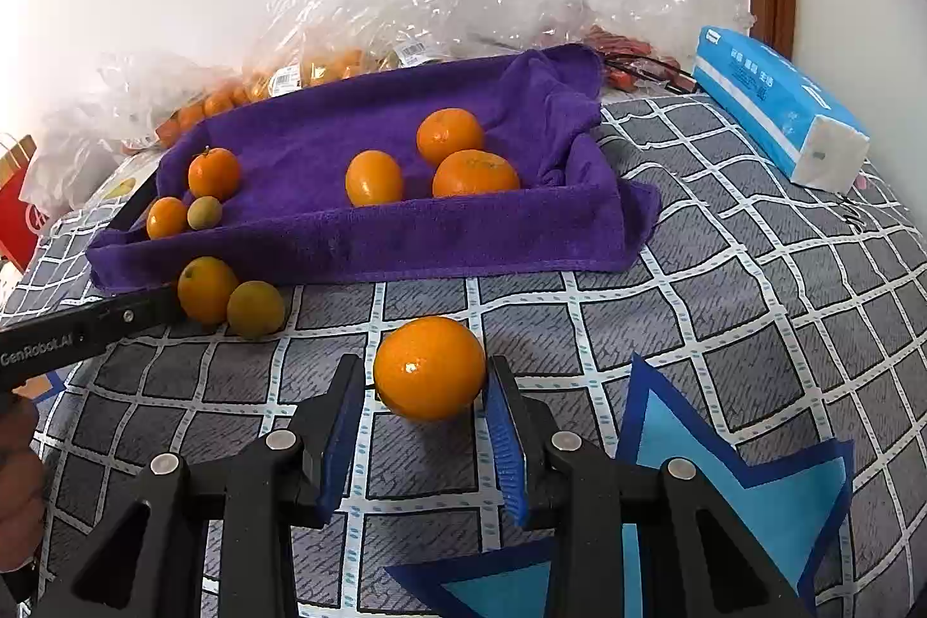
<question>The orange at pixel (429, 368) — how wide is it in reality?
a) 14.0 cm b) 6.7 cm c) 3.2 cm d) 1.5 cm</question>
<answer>c</answer>
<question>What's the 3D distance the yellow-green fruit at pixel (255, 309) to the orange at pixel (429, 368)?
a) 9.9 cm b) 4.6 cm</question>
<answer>a</answer>
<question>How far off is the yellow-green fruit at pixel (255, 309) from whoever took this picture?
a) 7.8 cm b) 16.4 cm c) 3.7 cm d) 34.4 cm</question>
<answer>b</answer>
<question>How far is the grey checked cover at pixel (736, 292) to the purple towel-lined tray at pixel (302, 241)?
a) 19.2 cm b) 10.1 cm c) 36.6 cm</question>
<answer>a</answer>
